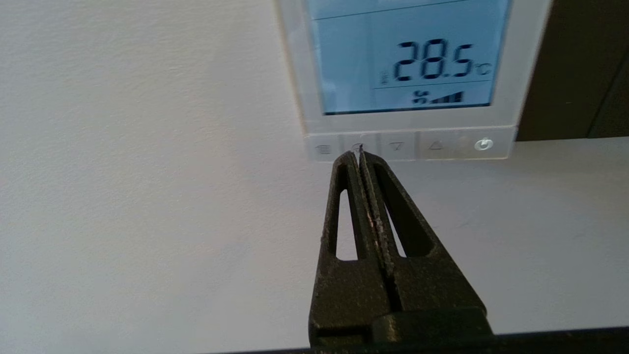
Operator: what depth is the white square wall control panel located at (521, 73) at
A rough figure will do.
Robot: Around 11 cm
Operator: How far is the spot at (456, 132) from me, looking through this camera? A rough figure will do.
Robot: Around 13 cm
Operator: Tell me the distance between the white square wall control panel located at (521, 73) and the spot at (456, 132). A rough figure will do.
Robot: Around 3 cm
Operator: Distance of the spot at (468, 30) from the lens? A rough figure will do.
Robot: Around 11 cm
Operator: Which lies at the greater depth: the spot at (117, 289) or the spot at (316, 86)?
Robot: The spot at (117, 289)
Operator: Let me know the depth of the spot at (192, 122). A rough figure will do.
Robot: Around 17 cm
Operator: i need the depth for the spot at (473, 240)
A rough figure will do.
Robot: Around 18 cm
